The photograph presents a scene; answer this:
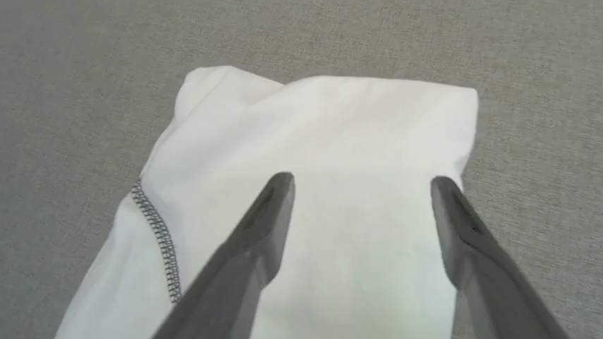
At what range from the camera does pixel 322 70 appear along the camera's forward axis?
0.217 m

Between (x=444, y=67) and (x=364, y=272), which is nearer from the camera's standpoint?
(x=364, y=272)

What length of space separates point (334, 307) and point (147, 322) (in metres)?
0.094

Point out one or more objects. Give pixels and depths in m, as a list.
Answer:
- garment (321,132): 0.168 m

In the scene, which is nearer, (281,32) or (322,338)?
(322,338)

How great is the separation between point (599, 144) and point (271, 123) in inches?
6.61

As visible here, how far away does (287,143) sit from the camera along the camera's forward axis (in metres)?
0.172

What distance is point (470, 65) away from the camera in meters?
0.190

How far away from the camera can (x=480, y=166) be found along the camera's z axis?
0.558 ft

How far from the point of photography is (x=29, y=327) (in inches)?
8.94

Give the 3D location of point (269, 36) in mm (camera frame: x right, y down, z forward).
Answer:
(-22, -91, 239)

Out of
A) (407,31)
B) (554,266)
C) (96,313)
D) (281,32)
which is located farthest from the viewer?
(281,32)

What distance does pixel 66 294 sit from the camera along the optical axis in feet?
0.734

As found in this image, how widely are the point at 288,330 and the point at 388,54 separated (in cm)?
16.2

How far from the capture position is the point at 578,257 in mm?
145

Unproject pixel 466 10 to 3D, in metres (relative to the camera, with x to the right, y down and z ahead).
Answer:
(0.105, -0.102, 0.205)

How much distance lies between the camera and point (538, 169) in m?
0.161

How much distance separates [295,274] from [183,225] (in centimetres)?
6.5
